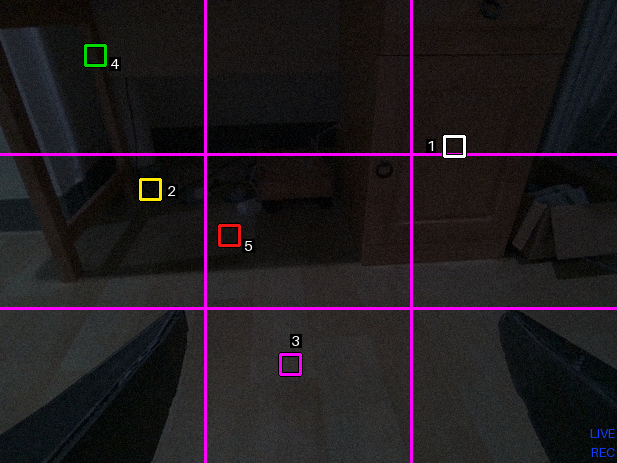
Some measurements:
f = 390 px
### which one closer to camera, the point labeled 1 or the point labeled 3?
The point labeled 3

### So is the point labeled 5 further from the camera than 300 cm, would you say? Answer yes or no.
No

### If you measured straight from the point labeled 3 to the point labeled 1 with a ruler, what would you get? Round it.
~62 cm

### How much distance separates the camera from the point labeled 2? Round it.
~147 cm

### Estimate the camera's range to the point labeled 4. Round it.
~110 cm

